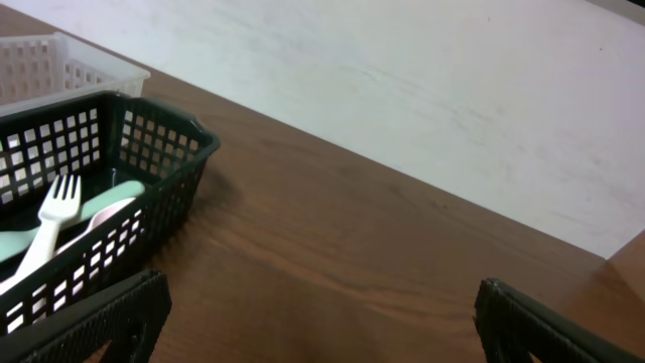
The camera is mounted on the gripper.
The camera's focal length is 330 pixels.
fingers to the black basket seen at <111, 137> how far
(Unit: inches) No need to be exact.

About 13 in from the black basket seen at <111, 137>.

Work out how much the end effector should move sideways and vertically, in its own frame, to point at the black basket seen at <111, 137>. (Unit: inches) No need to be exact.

The alignment correction needed for the black basket seen at <111, 137> in the tool frame is 8 in left and 1 in down.

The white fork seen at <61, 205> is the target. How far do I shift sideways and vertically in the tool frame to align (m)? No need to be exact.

The in-plane displacement from the gripper axis to the white fork seen at <61, 205> amounts to 0.22 m left and 0.06 m down.

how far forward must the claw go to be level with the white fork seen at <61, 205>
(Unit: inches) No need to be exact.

Around 7 in to go.

